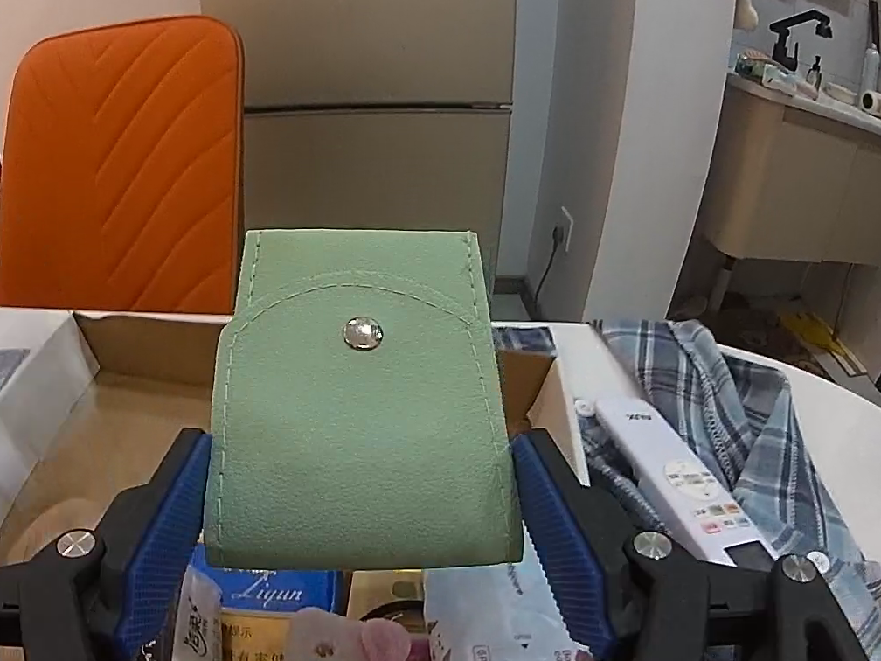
Suppose the green snap pouch and the white remote swapped spots. In the image, which side of the green snap pouch would the white remote then be on: left or right?
left
First claim: the green snap pouch is not nearer the camera than the white remote. Second claim: the white remote is not nearer the camera than the green snap pouch. Which is mistaken, the second claim or the first claim?
the first claim
For a person facing the camera, which one is on their right, the tissue pack or the white remote?
the tissue pack
Would 'it's to the right of the tissue pack' be a correct hint for locating the green snap pouch in this photo?
no
Cropping away the lower part of the picture bit by bit, which of the tissue pack or the green snap pouch is the last to remain?
the green snap pouch
